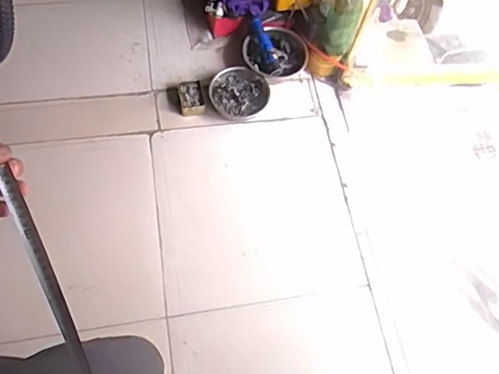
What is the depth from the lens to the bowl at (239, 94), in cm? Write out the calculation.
Edges: (208, 94), (270, 94)
True size across the view ≈ 21.3 cm
Size in pixels = 270 - 208 = 62 px
Focal length ≈ 500 px
Distance = focal length * true size / size in pixels = 500 * 21.3 / 62 = 171.8 cm
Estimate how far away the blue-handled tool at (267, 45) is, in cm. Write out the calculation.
Edges: (255, 16), (275, 74)
True size across the view ≈ 21.4 cm
Size in pixels = sqrt((275 - 255)^2 + (74 - 16)^2) = 61 px
Distance = focal length * true size / size in pixels = 500 * 21.4 / 61 = 175.4 cm
